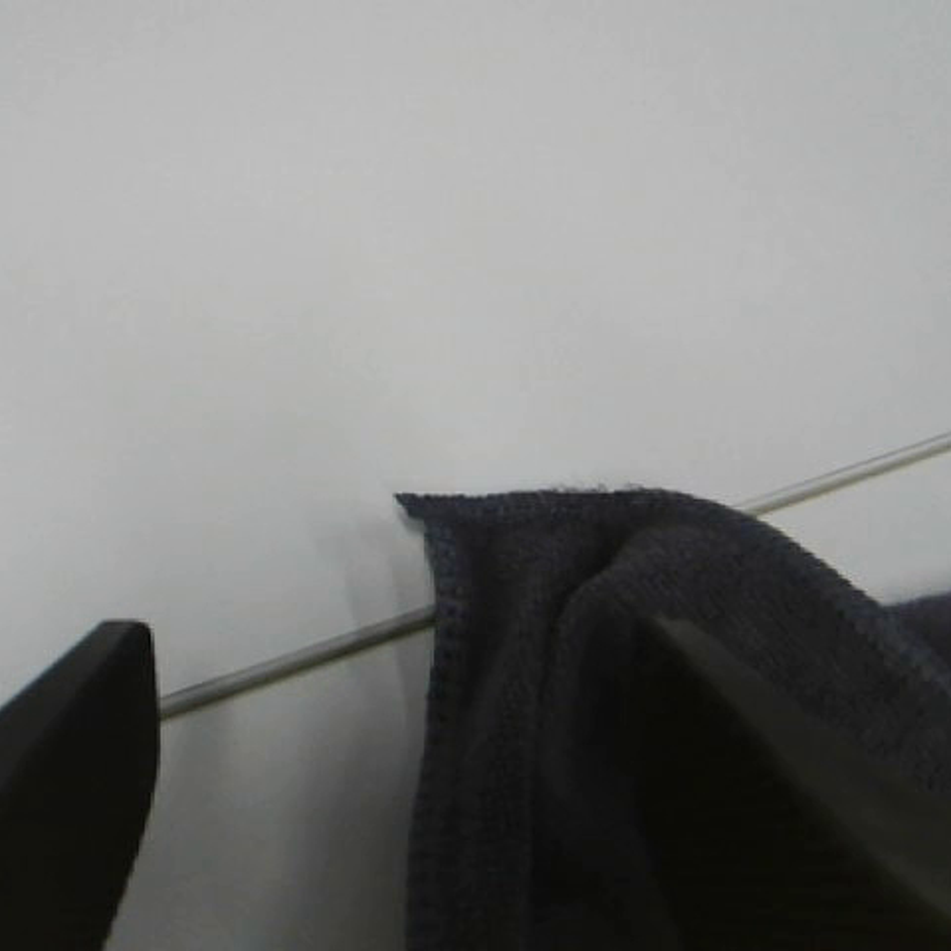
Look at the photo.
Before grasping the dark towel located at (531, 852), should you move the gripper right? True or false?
True

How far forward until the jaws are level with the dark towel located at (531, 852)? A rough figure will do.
18 millimeters along the approach axis.

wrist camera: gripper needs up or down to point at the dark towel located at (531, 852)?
Head down to aim at the dark towel located at (531, 852).

